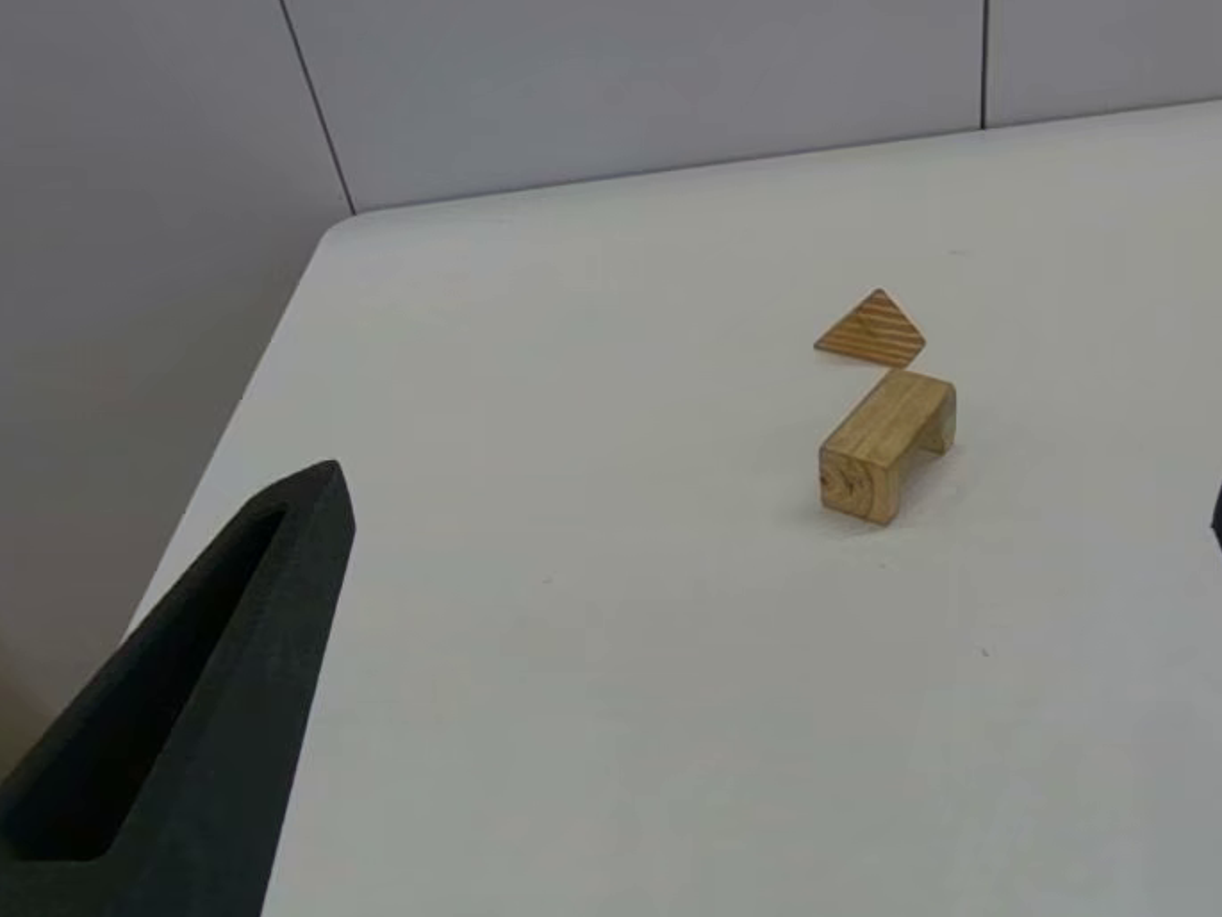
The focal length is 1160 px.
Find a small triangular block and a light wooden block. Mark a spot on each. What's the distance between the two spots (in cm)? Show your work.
Small triangular block: pixel (869, 334), depth ≈ 54.6 cm
Light wooden block: pixel (892, 427), depth ≈ 43.7 cm
Offset in the image plane ≈ 5.5 cm
Depth offset = 54.6 - 43.7 = 10.9 cm
Total distance = √(offset in the image plane² + depth offset²) = √(5.5² + 10.9²) = 12.2 cm
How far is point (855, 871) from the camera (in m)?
0.331
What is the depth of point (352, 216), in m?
0.740
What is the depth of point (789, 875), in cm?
33.3
